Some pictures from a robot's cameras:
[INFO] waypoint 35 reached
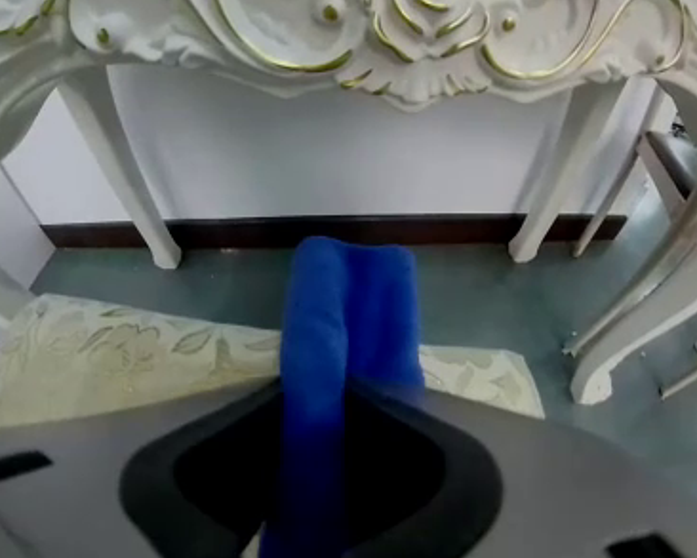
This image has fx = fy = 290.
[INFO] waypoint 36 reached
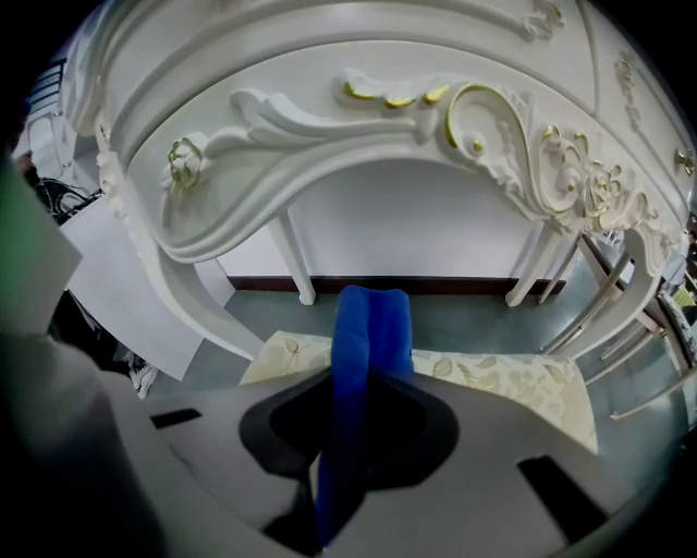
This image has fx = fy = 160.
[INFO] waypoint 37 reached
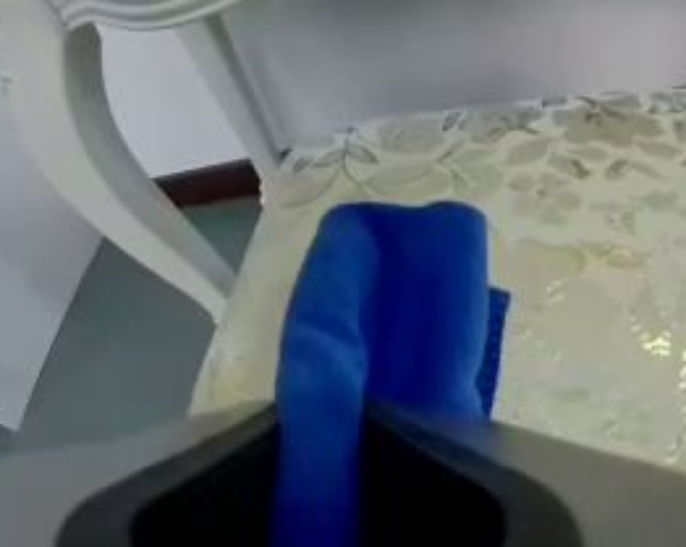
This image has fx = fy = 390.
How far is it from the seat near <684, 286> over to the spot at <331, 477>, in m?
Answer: roughly 0.129 metres
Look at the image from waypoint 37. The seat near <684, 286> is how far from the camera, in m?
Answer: It's about 0.116 metres away.
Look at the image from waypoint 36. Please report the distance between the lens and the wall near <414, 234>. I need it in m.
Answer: Somewhere near 0.541 metres.
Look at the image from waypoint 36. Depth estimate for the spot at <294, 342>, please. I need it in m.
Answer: I'd say 0.141 metres.
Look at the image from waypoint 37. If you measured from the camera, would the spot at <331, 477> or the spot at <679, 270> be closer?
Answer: It looks like the spot at <331, 477> is nearer.
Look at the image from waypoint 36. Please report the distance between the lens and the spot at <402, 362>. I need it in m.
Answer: About 0.105 metres from the camera.
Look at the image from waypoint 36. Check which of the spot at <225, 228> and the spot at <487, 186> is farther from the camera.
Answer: I think the spot at <487, 186>.
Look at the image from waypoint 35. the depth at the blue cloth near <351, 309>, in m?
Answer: It's about 0.121 metres away.
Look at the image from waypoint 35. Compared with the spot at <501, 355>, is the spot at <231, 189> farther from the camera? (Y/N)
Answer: Y
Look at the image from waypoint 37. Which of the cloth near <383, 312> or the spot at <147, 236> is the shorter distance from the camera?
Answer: Going with the cloth near <383, 312>.
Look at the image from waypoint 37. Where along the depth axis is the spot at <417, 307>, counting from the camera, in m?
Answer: Approximately 0.120 metres.
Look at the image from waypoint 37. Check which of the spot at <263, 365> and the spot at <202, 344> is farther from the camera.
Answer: The farther one is the spot at <202, 344>.
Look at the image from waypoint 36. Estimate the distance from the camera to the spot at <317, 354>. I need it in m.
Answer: 0.127 metres.
